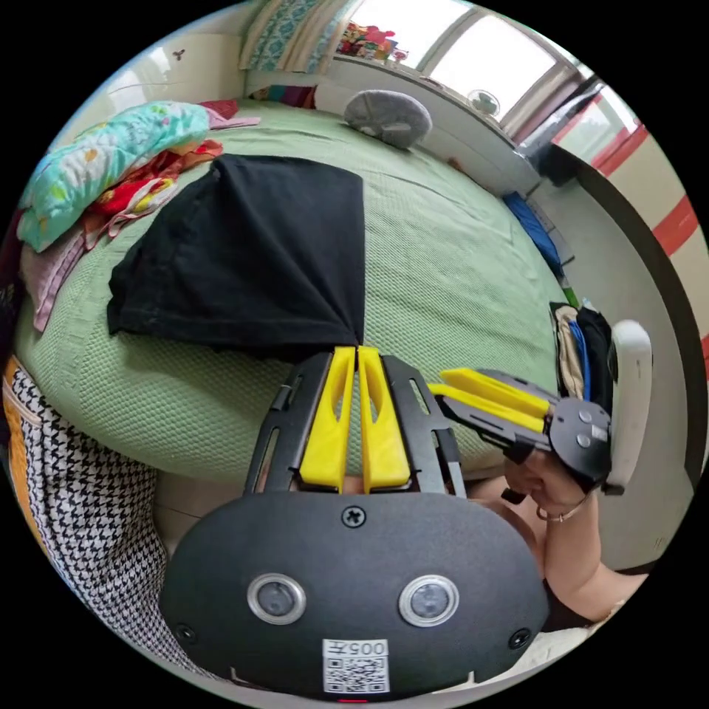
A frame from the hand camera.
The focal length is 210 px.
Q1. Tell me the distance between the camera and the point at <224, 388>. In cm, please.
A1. 20.4 cm.

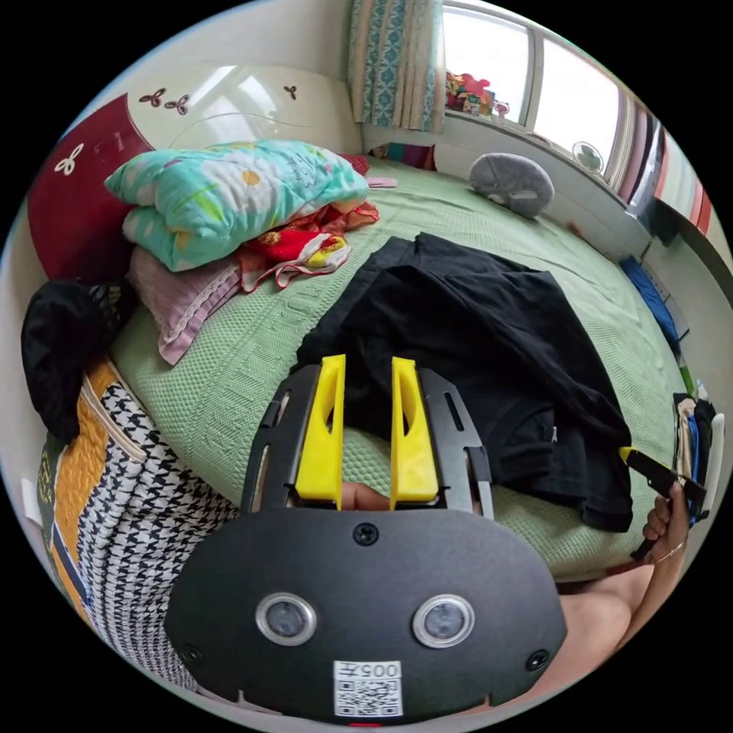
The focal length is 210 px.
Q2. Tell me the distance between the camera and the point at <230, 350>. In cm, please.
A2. 27.1 cm.

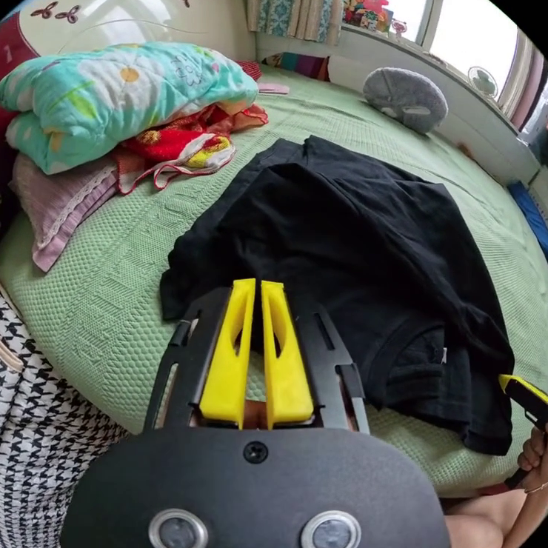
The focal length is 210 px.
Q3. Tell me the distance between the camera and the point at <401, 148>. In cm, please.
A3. 55.0 cm.

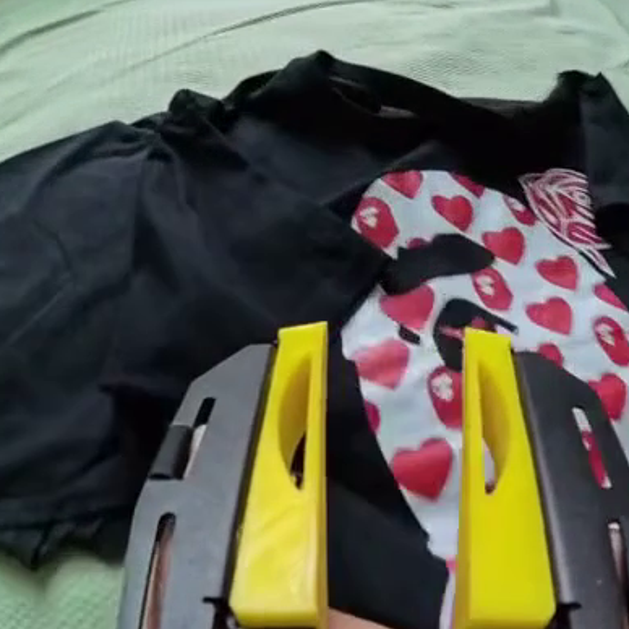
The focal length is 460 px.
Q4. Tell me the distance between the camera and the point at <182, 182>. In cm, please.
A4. 39.0 cm.

